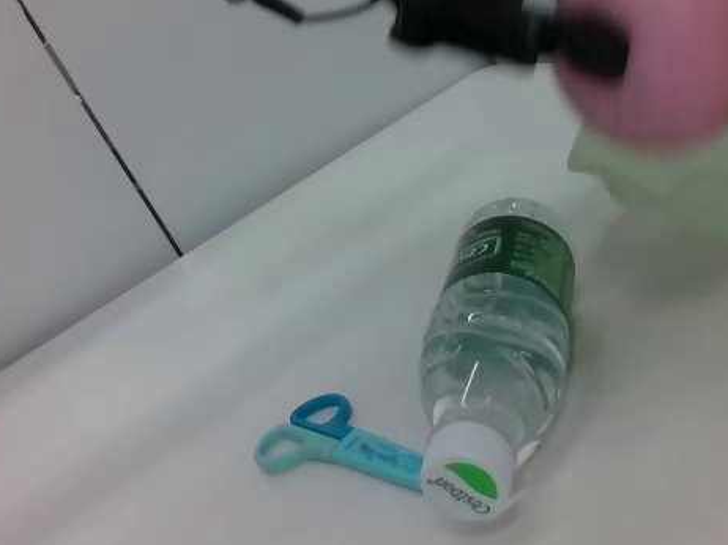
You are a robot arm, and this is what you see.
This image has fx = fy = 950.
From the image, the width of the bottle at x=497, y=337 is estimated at 0.058m.
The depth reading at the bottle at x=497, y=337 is 0.372m.
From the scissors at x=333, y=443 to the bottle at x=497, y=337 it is 0.112m.
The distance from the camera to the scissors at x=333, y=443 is 0.438m.
